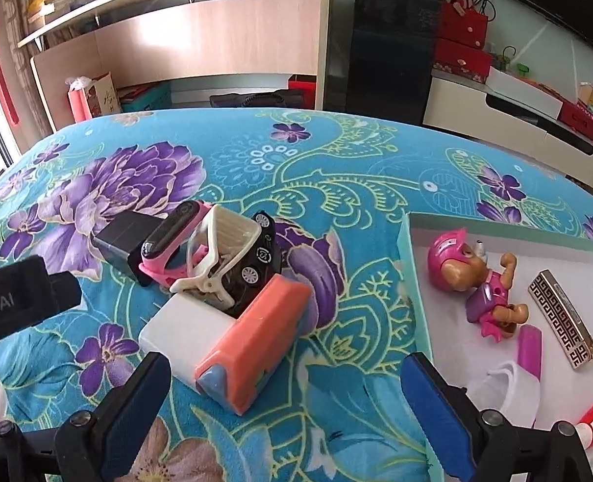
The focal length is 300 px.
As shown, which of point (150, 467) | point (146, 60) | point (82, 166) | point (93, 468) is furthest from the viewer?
point (146, 60)

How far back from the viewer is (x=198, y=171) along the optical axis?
0.27m

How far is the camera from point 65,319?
15.6cm

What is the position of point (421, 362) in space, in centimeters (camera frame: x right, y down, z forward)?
(4.7, 4.3, 9.7)

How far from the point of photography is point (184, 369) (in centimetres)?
12.4

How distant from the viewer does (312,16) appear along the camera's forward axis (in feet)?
3.35

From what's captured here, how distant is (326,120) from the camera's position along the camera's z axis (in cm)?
33.9

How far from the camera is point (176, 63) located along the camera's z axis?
1224 millimetres

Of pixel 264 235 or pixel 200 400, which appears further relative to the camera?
pixel 264 235

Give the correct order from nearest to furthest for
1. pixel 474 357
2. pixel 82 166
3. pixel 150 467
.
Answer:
pixel 150 467 → pixel 474 357 → pixel 82 166

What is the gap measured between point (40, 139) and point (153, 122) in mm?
1304

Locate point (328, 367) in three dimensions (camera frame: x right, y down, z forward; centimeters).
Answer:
(1.8, 6.8, 15.1)

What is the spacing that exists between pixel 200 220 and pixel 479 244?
17.2 cm

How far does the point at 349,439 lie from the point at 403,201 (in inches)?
7.66

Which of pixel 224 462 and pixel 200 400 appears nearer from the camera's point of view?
pixel 224 462

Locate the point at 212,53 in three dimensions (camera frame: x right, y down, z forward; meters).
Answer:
(-0.377, -0.898, 1.181)

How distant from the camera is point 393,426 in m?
0.12

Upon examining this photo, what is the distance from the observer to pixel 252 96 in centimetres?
97.8

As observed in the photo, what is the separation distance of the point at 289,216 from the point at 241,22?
128.9cm

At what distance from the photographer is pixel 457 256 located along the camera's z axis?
0.16 meters

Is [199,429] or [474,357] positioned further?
[474,357]

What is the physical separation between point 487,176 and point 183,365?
343 millimetres

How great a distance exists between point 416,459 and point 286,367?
0.09 m
